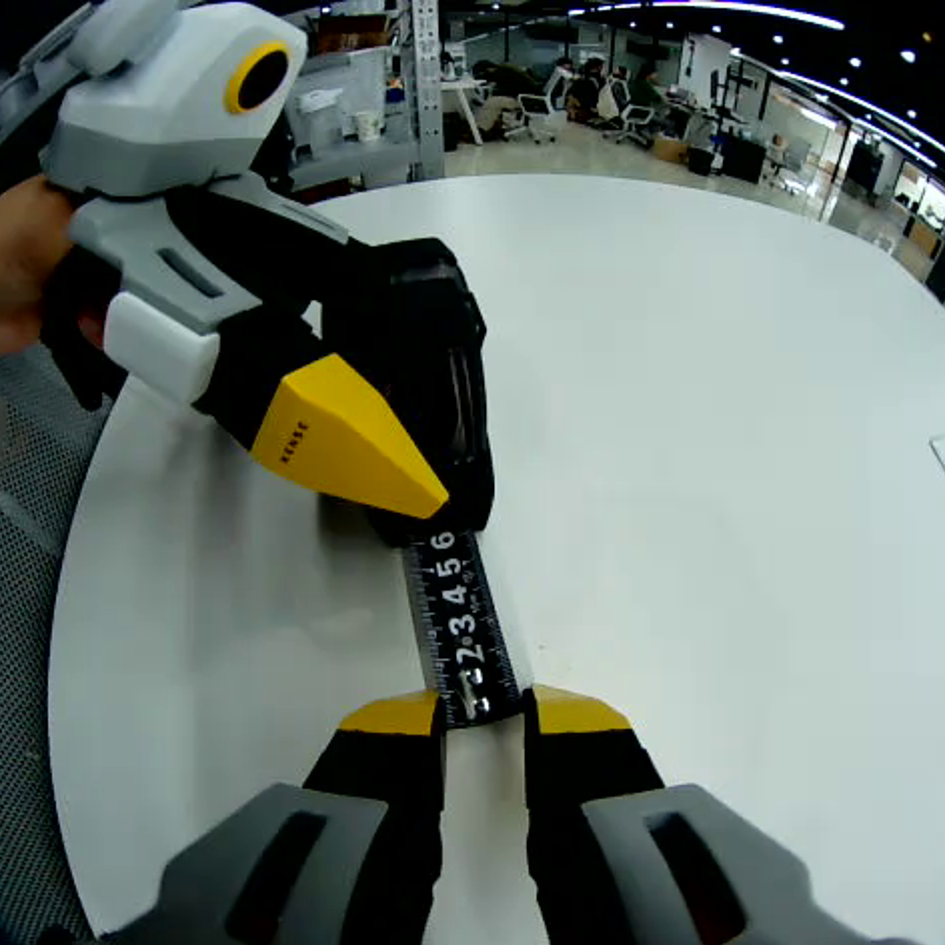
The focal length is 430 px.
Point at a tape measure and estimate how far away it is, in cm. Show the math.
Pixel: (451, 605)
Edges: (420, 641), (497, 618)
Size in pixels = √((497 − 420)² + (641 − 618)²) = 80 px
Physical size ≈ 2.3 cm
Distance = focal length × physical size ÷ size in pixels = 430 × 2.3 ÷ 80 = 12.4 cm
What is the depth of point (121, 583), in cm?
14.6
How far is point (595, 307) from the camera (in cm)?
23.0
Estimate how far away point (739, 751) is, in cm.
10.6
